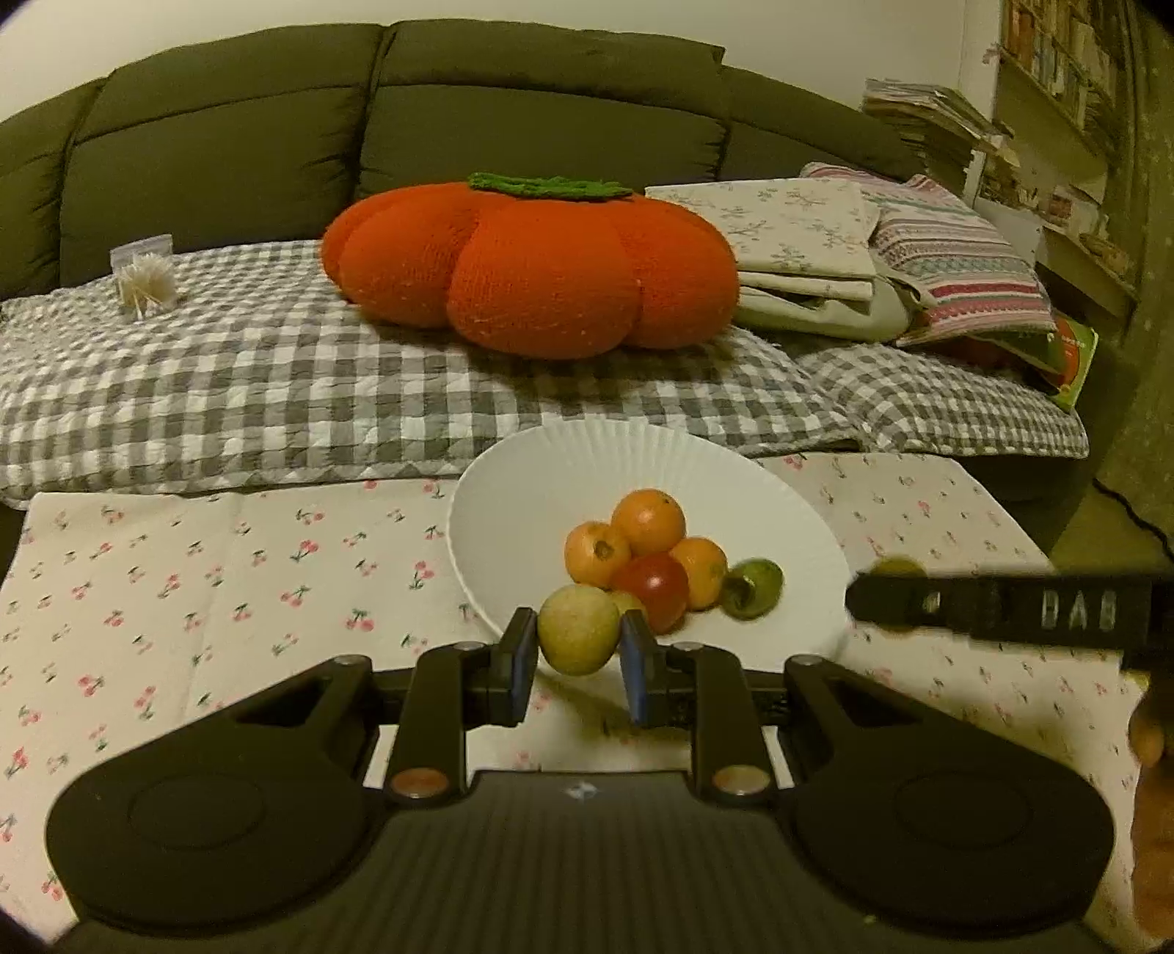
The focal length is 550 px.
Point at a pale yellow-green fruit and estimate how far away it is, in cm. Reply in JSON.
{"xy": [577, 617], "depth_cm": 14.4}
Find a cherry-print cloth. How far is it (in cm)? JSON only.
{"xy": [144, 614], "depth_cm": 22.0}
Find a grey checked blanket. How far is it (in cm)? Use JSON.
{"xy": [266, 382], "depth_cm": 31.6}
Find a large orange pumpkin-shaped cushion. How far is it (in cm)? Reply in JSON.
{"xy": [544, 276], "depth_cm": 32.3}
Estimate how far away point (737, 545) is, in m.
0.309
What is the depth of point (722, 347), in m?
0.471
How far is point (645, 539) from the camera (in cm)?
28.2
